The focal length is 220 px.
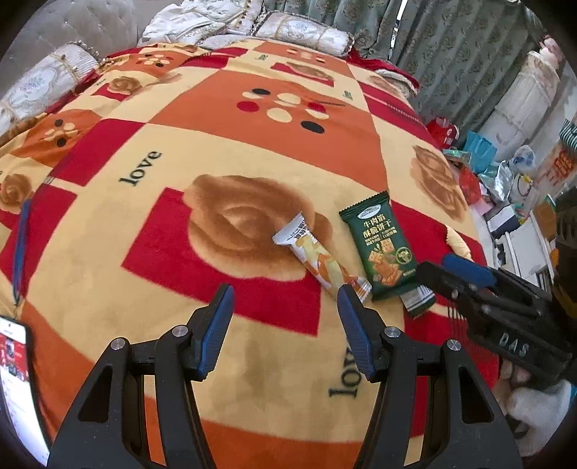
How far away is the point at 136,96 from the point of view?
26.2cm

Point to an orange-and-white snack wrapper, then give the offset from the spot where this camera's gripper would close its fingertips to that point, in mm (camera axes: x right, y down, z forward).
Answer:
[320, 258], offset (26, -18, 34)

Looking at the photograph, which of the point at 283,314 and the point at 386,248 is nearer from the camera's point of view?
the point at 283,314

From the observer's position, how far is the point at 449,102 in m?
1.402

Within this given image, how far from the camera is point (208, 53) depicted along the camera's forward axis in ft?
1.372

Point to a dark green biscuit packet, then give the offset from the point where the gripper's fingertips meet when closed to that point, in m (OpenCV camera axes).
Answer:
(384, 248), offset (0.086, -0.024, 0.050)

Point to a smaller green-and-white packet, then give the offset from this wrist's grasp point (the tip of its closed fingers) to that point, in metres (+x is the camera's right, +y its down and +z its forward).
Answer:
(418, 301), offset (0.116, 0.022, 0.033)

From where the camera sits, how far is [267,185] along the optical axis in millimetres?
213

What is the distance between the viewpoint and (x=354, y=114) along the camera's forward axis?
36.5 cm

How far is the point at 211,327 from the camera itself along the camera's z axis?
83mm

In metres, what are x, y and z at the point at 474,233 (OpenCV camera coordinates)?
(0.329, -0.004, 0.283)

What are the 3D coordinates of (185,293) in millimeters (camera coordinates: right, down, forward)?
(-72, 41, 145)

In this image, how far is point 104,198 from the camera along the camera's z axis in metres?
0.162

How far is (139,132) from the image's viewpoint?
216 mm

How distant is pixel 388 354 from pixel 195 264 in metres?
0.141

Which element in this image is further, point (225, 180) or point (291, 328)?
point (225, 180)

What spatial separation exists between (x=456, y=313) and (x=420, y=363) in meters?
0.198

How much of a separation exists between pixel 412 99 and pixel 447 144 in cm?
53.8

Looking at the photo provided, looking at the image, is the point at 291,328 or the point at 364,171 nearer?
the point at 291,328

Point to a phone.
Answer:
(14, 378)

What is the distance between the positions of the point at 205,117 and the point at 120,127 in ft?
0.412
